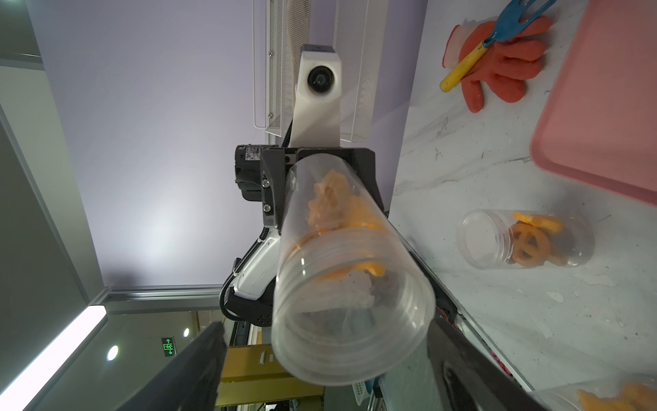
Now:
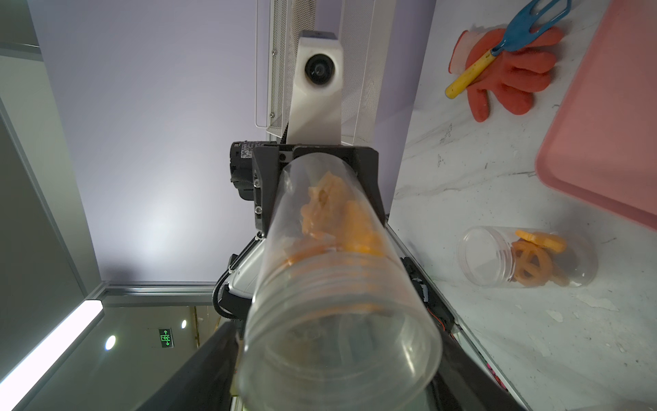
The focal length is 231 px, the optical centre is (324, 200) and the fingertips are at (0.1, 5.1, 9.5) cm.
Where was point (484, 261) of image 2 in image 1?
[485, 252]
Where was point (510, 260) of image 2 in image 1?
[508, 241]
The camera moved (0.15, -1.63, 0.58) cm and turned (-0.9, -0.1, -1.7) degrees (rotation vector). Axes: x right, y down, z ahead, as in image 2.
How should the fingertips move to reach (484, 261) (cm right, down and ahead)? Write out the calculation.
Match in image 1: (485, 252)
Lens distortion: small
Without the rotation = (485, 252) rotated by (0.9, 0.1, 1.7) degrees = (483, 253)
Disparity in y = 253 − 261 = -8 px, too small to triangulate
Depth ≈ 25.6 cm
Right of the camera ≈ 17.8 cm
Down from the camera ≈ 6.3 cm
From the fingertips = (right, down, depth) − fingertips = (17.8, 6.3, 25.6) − (0.1, 5.1, 9.5) = (17.7, 1.2, 16.1) cm
Between the fingers? no
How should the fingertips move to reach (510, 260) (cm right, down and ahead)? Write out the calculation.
Match in image 1: (508, 241)
Lens distortion: small, but non-square pixels can throw off triangulation
Depth ≈ 23.1 cm
Right of the camera ≈ 18.6 cm
Down from the camera ≈ 5.6 cm
From the fingertips = (right, down, depth) − fingertips = (18.6, 5.6, 23.1) − (0.1, 5.1, 9.5) = (18.5, 0.5, 13.6) cm
Between the fingers? no
